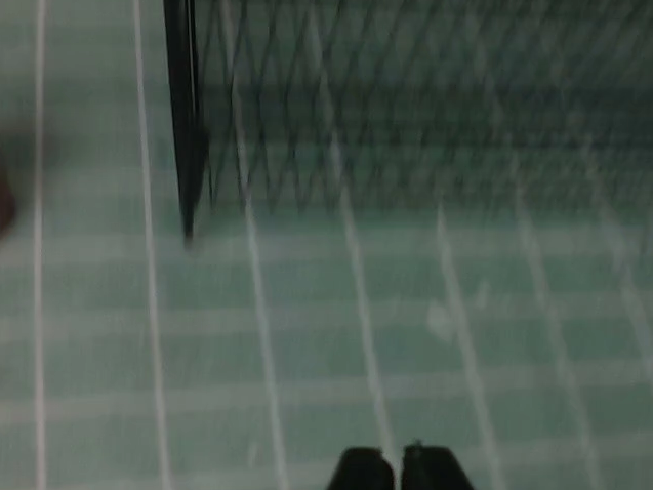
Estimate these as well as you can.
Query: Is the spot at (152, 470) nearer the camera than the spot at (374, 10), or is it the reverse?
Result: spot at (152, 470)
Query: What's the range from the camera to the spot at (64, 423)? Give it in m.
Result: 0.372
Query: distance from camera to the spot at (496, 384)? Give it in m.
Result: 0.412
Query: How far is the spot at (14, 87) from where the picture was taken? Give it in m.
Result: 0.437
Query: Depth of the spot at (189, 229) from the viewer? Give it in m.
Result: 0.416
